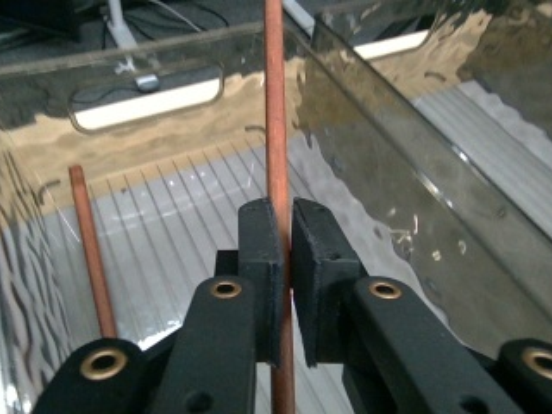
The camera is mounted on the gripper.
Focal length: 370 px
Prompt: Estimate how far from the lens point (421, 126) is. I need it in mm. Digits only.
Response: 174

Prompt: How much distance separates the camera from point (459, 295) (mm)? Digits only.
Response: 158

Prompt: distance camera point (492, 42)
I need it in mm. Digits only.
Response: 300

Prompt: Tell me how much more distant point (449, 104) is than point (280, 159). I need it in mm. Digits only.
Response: 190

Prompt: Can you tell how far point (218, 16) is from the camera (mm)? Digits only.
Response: 1519

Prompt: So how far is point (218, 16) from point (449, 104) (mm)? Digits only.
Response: 1451

